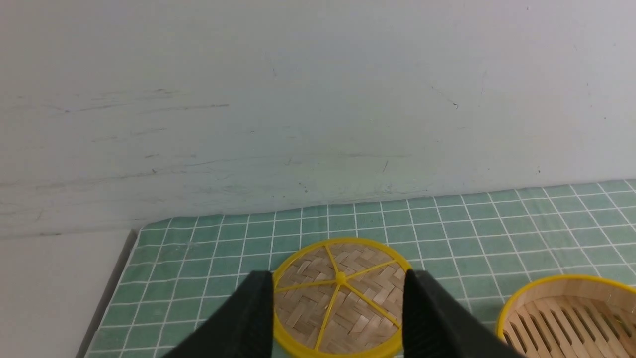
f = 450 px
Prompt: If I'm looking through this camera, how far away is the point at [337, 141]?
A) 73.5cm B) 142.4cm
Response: A

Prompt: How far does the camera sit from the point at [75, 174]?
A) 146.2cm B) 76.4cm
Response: B

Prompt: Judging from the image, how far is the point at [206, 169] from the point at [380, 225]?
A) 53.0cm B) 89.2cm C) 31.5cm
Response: C

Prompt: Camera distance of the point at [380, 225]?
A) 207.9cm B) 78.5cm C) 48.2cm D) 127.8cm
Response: B

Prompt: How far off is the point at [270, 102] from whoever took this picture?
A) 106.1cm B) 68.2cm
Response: B

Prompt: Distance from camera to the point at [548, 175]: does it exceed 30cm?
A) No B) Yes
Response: B

